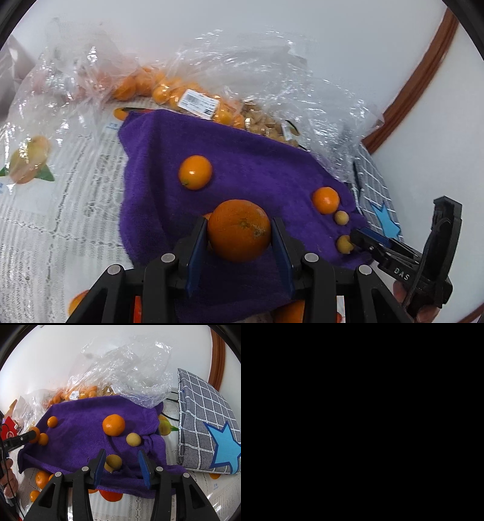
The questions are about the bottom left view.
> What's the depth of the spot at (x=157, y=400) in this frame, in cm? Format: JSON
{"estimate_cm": 18.5}
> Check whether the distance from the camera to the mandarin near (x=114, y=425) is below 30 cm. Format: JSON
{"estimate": true}
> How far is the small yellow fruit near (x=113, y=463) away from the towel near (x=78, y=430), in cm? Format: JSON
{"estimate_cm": 12.8}
